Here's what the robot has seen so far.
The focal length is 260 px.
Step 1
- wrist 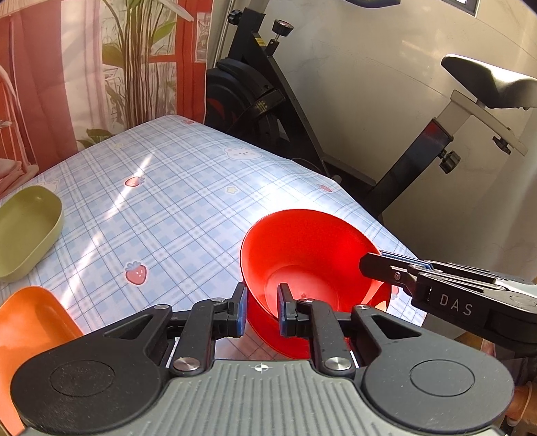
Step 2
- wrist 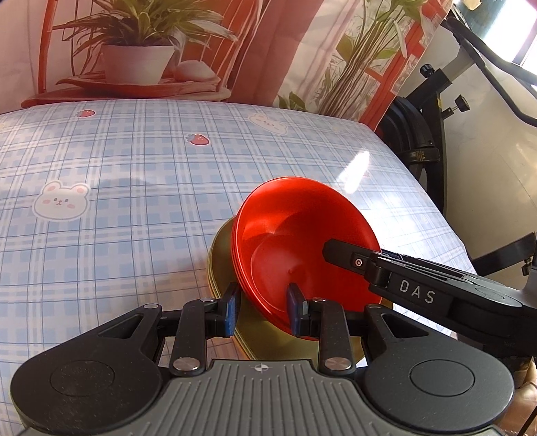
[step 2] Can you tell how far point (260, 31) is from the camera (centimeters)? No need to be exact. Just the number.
43

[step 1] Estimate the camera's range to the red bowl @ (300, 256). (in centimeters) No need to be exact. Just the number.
22

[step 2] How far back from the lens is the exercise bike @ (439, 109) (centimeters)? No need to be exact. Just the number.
66

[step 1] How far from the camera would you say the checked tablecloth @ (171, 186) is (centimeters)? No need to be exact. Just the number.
35

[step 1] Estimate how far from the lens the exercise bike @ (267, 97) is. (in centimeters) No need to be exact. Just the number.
67

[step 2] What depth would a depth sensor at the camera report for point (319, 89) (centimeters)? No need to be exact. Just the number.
60

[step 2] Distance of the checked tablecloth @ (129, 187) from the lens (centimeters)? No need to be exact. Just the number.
24

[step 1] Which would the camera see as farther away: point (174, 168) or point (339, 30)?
point (339, 30)

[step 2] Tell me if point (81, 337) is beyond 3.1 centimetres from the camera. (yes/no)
yes

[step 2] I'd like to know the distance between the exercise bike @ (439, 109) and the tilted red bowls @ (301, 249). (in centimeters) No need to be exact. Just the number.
81

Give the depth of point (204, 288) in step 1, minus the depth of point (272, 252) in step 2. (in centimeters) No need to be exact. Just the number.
6

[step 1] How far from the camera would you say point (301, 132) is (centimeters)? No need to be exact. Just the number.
69

